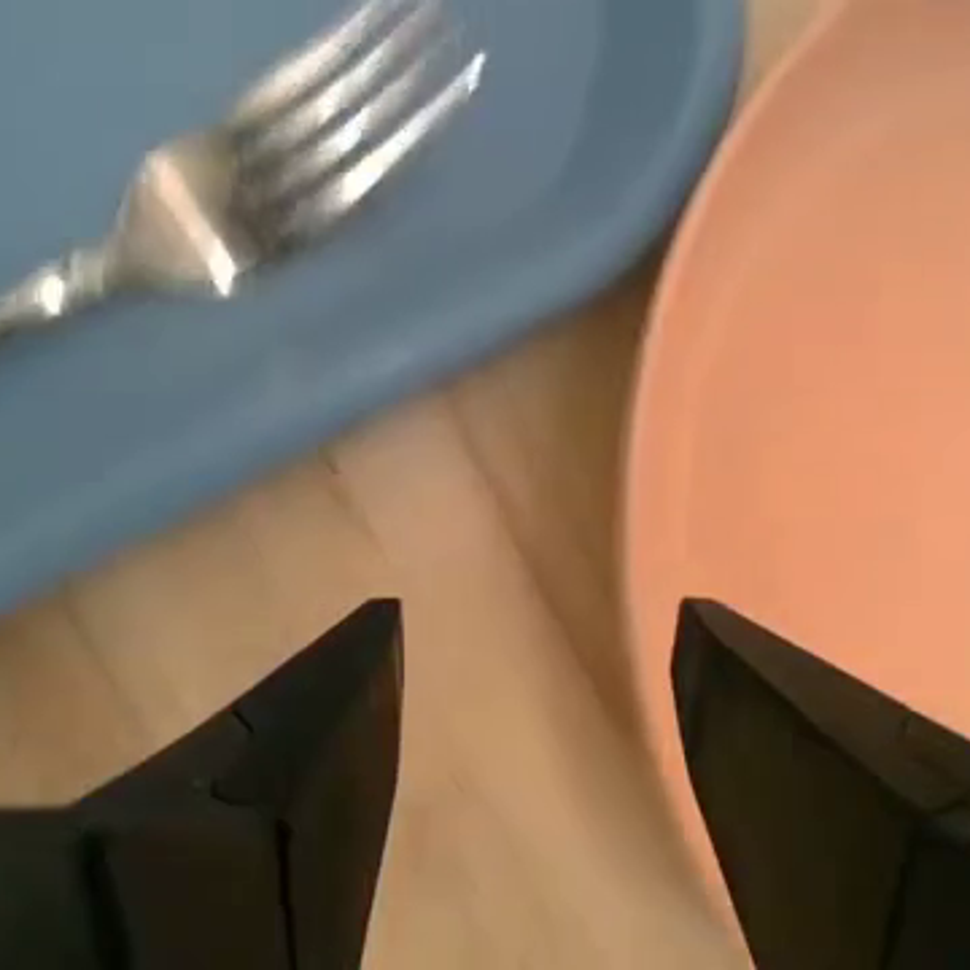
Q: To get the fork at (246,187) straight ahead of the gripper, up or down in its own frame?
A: up
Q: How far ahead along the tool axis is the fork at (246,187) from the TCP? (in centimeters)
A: 9.2 centimeters
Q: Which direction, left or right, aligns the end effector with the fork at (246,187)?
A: left
